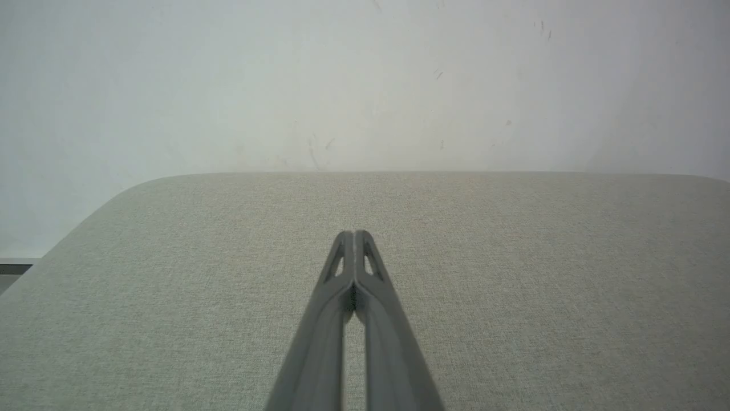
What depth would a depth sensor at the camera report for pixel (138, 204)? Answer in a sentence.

The estimated depth of pixel (138, 204) from the camera is 362 mm.

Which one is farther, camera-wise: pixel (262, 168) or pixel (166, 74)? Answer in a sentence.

Of the pair pixel (262, 168) and pixel (166, 74), the one farther out is pixel (262, 168).

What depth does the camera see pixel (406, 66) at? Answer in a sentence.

From where the picture was taken, pixel (406, 66) is about 491 mm away.

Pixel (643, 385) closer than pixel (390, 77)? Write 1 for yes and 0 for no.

1

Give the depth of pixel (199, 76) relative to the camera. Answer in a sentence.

Pixel (199, 76) has a depth from the camera of 485 mm.

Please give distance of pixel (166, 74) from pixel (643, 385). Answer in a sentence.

distance from pixel (166, 74) to pixel (643, 385) is roughly 692 mm

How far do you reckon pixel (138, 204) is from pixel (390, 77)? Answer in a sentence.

The Euclidean distance from pixel (138, 204) to pixel (390, 77) measures 432 mm.

